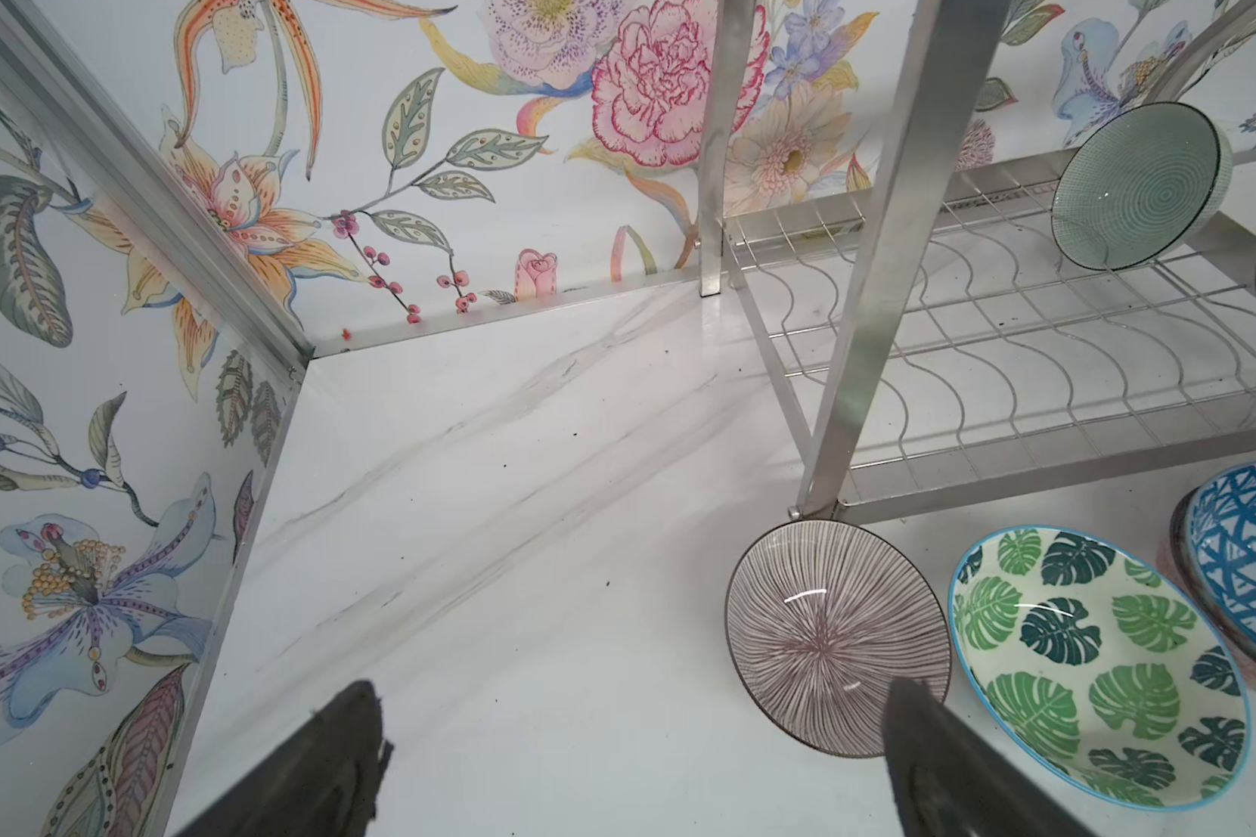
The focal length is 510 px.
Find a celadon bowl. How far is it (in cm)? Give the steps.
Location: (1147, 178)
Endpoints: (1099, 129), (1177, 242)
Size in pixels = √((1177 − 1099)² + (242 − 129)²) = 137 px
True size ≈ 10.9 cm
Distance from the camera = focal length × true size / size in pixels = 510 × 10.9 / 137 = 40.6 cm
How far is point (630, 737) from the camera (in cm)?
30.1
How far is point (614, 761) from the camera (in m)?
0.296
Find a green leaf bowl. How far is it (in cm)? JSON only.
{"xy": [1102, 670], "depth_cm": 28.1}
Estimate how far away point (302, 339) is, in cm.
55.9
